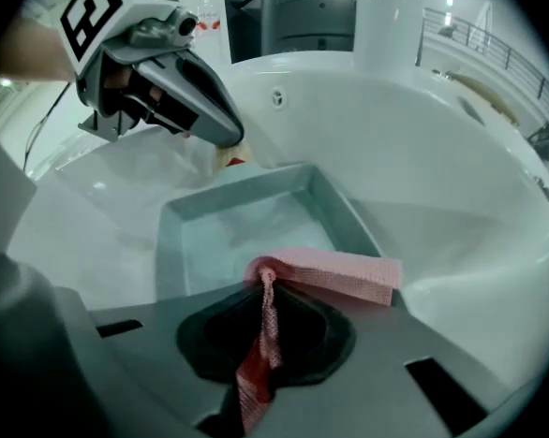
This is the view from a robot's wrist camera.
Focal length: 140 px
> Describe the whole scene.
A grey-green rectangular tray sits inside a large, glossy white basin that looks like a bathtub or sink. In the foreground, a pink woven cloth is pinched at the gripper, and at the upper left is another dark grey gripper device with a black-and-white marker on it. Railings and other blurry items are visible beyond the basin's rim.
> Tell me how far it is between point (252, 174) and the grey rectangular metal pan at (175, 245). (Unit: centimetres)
9.8cm
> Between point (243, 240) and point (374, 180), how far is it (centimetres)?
12.7cm
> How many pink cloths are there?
There is one pink cloth.
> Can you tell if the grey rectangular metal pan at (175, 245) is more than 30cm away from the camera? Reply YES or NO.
NO
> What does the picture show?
It shows a gripper holding a pink cloth over a grey-green tray in a white basin, with a second gripper device at the upper left.
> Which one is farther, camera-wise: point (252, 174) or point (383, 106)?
Point (252, 174)
